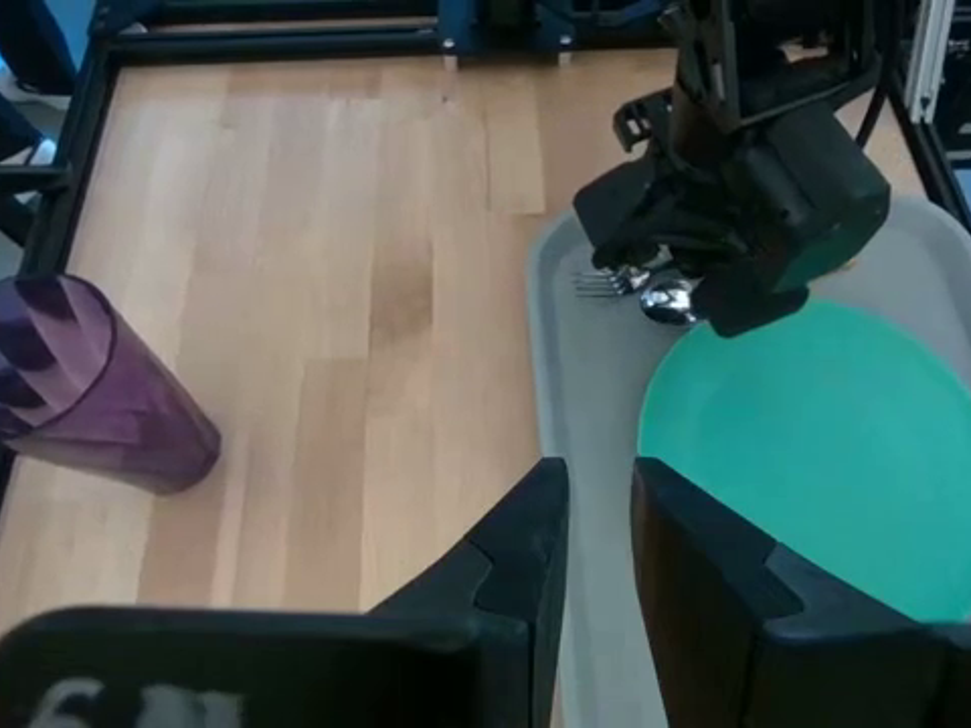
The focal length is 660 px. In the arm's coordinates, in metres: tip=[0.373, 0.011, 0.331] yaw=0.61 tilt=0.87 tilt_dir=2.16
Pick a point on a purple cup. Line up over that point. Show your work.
Purple cup: pixel (45, 383)
Where the gripper would land: (538, 676)
Offset right in the image ≈ -0.283 m
Offset up in the image ≈ 0.142 m
Image right, in the arm's axes = (cos(yaw), sin(yaw)) = (cos(0.61), sin(0.61)) = (0.820, 0.573)
Image up, in the arm's axes = (-sin(yaw), cos(yaw)) = (-0.573, 0.820)
Move = offset right * image right + offset up * image up = -0.283 * (0.820, 0.573) + 0.142 * (-0.573, 0.820) = (-0.313, -0.046) m
Goal = tip + move = (0.373, 0.011) + (-0.313, -0.046) = (0.060, -0.035) m
Distance to move = sqrt((-0.313)^2 + (-0.046)^2) = 0.316 m
Lined up to begin with (within 0.02 m)? 0.316 >= 0.02, so no
